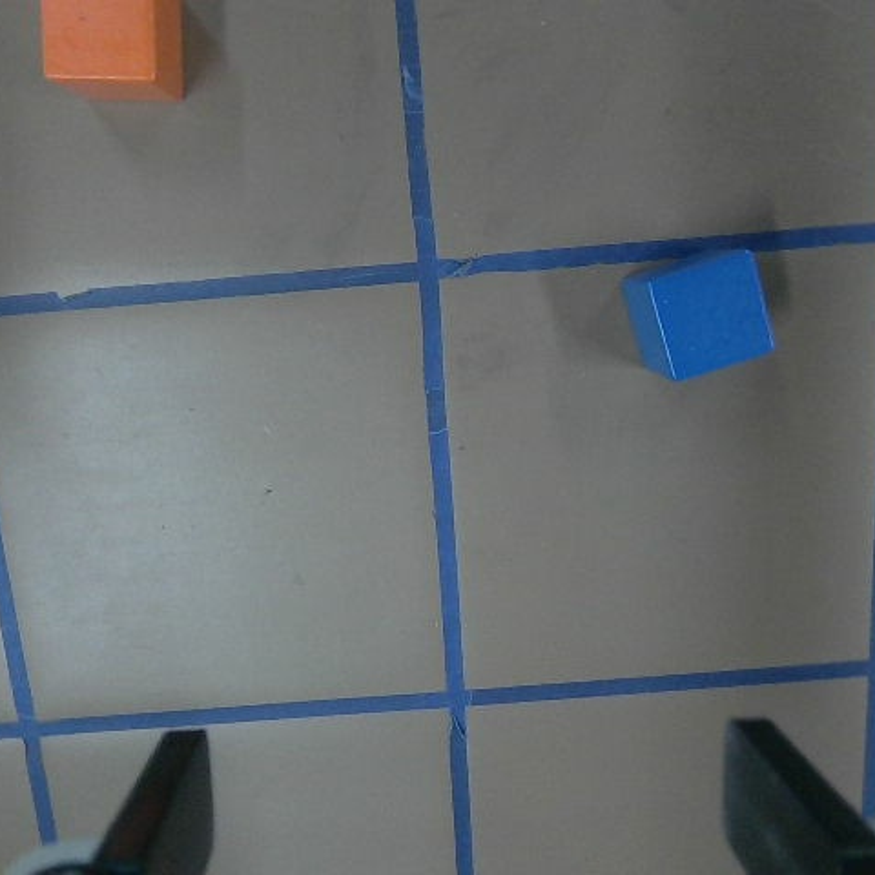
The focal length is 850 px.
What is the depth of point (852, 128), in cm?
41.4
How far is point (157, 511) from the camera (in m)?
0.46
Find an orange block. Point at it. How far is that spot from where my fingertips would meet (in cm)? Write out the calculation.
Where the fingertips would meet: pixel (462, 745), depth ≈ 16.0 cm
Orange block: pixel (110, 50), depth ≈ 36.2 cm
Forward = object depth − fingertip depth = 36.2 − 16.0 = 20.2 cm
Right of the fingertips ≈ -13.5 cm
Down from the fingertips ≈ -22.5 cm
Distance = √(forward² + right² + down²) = √(20.2² + (-13.5)² + (-22.5)²) = 33.1 cm
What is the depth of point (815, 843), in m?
0.11
